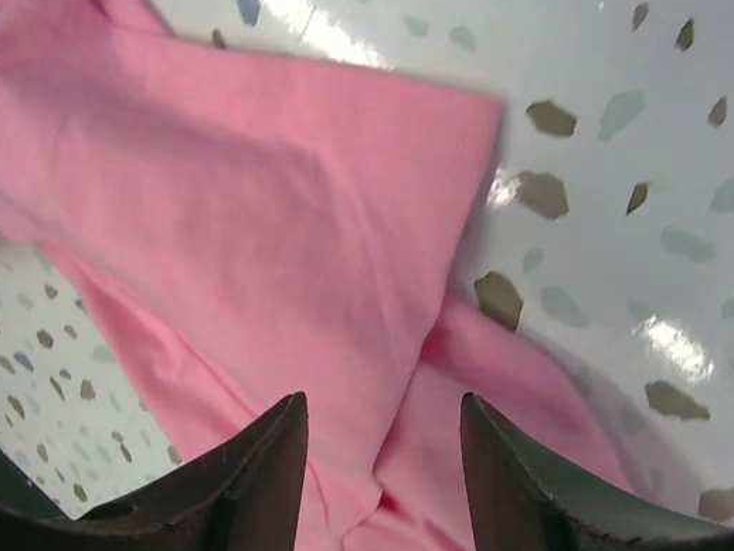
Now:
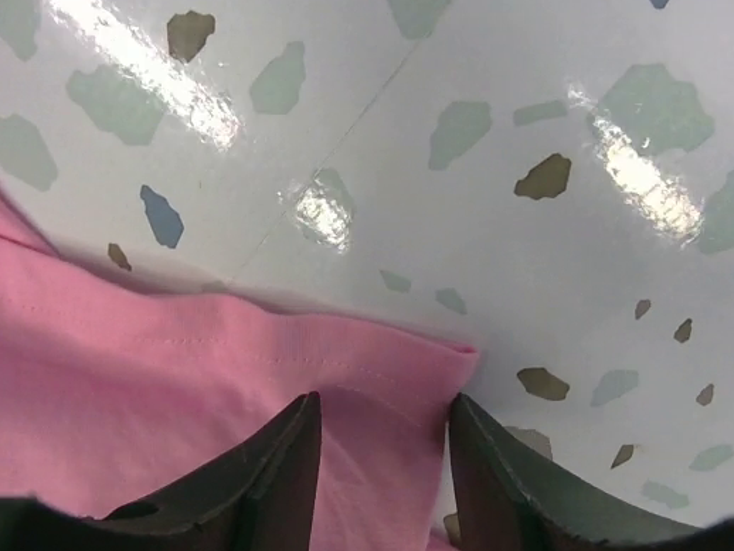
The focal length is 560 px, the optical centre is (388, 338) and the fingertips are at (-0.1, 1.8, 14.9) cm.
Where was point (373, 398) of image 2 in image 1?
[406, 150]
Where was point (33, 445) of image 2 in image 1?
[149, 179]
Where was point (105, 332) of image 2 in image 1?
[207, 99]
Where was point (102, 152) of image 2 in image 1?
out of view
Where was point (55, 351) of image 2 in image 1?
[176, 123]
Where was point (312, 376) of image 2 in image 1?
[358, 133]
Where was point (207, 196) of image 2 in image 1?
out of view
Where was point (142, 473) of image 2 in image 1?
[220, 203]
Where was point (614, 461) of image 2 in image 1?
[628, 207]
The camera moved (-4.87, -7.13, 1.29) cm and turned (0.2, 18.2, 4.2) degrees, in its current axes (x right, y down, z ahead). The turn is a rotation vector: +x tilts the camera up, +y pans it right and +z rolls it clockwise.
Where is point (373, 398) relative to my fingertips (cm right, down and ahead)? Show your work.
Same point in image 1: (406, 150)
Lens distortion: small
With the camera's turn undone = (406, 150) rotated by (-0.2, -18.2, -4.2) degrees = (209, 150)
Disparity in y = 150 - 398 = -248 px
Pixels from centre = 150 - 338 = -188 px
Depth = (focal length × move down - pixels from centre × move ahead) / disparity = (560 × (-7.13) - (-188) × 1.29) / (-248) = (-3992.8 - (-242.52)) / (-248) = -3750.28 / (-248) = 15.1 cm
Right of the camera = (x - centre x) × depth / focal length = (373 - 388) × 15.1 / 560 = -0.4 cm
Down from the camera = (y - centre y) × depth / focal length = (398 - 338) × 15.1 / 560 = 1.6 cm
From the fingertips = (right, down, depth) - fingertips = (-0.4, 1.6, 15.1) - (-0.1, 1.8, 14.9) = (-0.3, -0.2, 0.2) cm
Between the fingers? yes
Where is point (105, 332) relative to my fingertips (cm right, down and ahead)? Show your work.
Same point in image 1: (207, 99)
Lens distortion: small
With the camera's turn undone = (207, 99) rotated by (-0.2, -18.2, -4.2) degrees = (-42, 81)
Disparity in y = 81 - 332 = -251 px
Pixels from centre = 81 - 338 = -257 px
Depth = (focal length × move down - pixels from centre × move ahead) / disparity = (560 × (-7.13) - (-257) × 1.29) / (-251) = (-3992.8 - (-331.53)) / (-251) = -3661.27 / (-251) = 14.6 cm
Right of the camera = (x - centre x) × depth / focal length = (105 - 388) × 14.6 / 560 = -7.4 cm
Down from the camera = (y - centre y) × depth / focal length = (332 - 338) × 14.6 / 560 = -0.2 cm
From the fingertips = (right, down, depth) - fingertips = (-7.4, -0.2, 14.6) - (-0.1, 1.8, 14.9) = (-7.3, -2.0, -0.3) cm
Between the fingers? no
